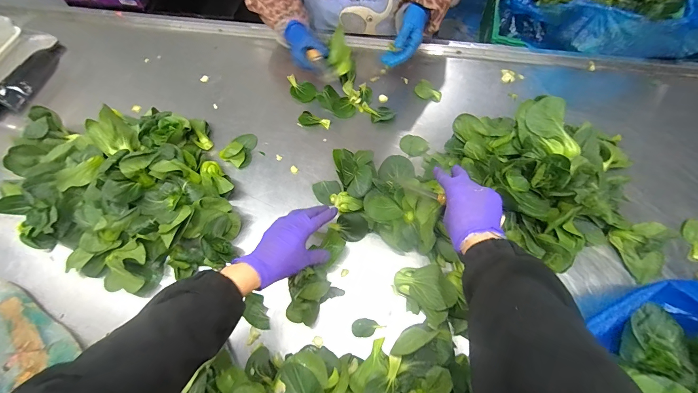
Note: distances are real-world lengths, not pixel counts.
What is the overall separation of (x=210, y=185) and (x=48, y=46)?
65.6cm

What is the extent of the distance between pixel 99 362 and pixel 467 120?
24.45 inches

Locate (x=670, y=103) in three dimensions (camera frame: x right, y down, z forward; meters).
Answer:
(0.703, -0.204, 0.676)

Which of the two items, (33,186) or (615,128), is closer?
(33,186)

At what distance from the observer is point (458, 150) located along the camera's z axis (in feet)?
2.00

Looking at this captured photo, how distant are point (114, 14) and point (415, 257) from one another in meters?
1.06

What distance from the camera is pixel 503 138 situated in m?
0.56

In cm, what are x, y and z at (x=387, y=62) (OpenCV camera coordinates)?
(8.5, -29.3, 67.7)

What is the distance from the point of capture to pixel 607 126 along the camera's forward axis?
676 millimetres

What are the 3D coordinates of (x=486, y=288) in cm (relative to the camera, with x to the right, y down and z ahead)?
(14.9, 10.0, 33.6)

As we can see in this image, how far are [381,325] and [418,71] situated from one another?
1.944 ft

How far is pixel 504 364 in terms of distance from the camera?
28.9cm

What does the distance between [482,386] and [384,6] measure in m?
0.78

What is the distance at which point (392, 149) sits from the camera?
685 mm

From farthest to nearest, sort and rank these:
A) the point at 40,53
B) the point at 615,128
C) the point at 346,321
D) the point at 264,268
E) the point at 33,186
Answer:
the point at 40,53
the point at 615,128
the point at 33,186
the point at 346,321
the point at 264,268

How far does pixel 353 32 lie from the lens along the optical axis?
30.80 inches

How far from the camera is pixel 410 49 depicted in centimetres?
66.4

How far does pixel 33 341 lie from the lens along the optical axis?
0.54 metres

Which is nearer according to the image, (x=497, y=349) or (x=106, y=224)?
(x=497, y=349)

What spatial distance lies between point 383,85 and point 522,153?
36.8 centimetres

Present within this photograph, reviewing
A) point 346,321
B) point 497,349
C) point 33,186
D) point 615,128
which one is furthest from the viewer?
point 615,128

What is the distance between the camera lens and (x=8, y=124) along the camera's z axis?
783mm
